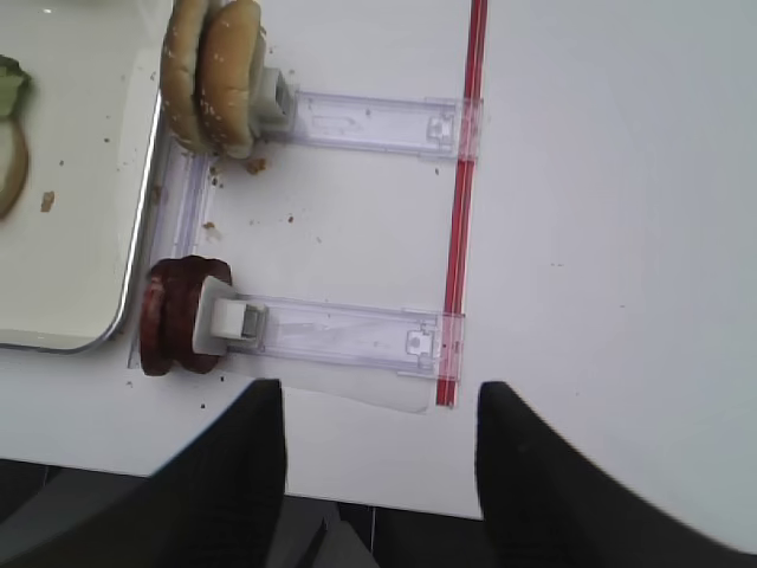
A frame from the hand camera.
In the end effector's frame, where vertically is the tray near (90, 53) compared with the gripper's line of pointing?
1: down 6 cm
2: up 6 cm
2: up 6 cm
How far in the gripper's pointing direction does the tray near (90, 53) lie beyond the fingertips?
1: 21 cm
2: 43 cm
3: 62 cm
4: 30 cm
4: 30 cm
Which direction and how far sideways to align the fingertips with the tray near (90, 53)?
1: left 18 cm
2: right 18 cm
1: left 18 cm
